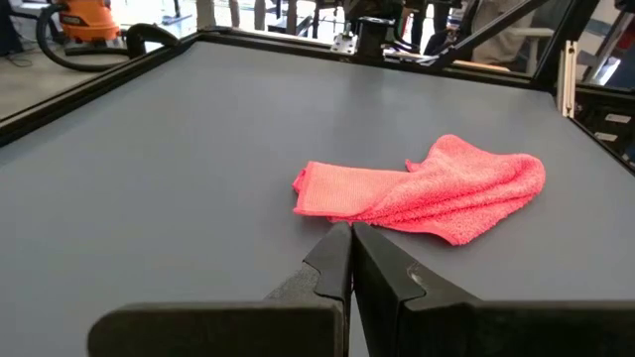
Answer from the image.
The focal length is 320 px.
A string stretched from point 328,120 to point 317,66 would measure 25.7 centimetres.
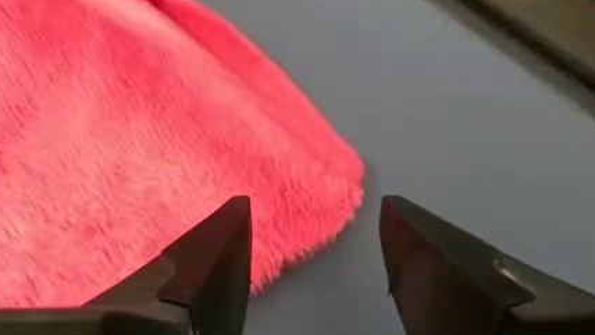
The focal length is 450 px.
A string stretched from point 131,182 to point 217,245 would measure 8.6 centimetres.
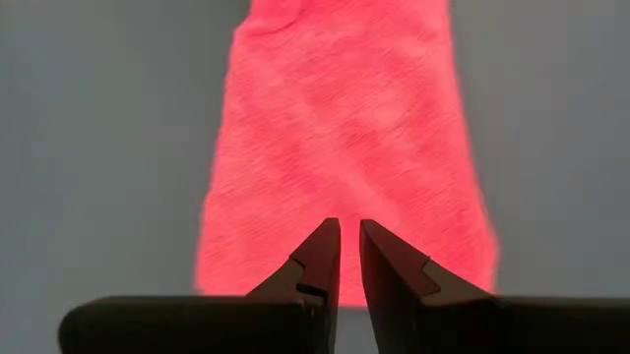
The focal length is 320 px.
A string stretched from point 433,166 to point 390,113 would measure 3.2 centimetres.
